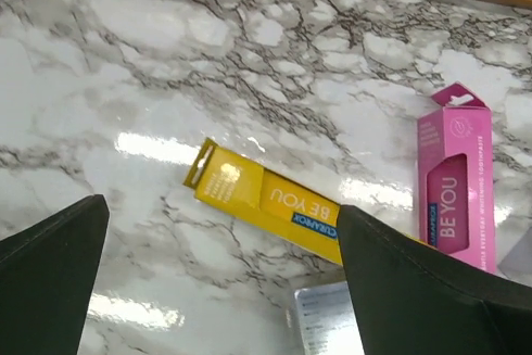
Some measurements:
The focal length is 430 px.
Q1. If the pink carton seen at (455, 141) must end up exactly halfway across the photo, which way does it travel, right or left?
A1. left

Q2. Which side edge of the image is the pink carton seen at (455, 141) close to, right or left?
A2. right

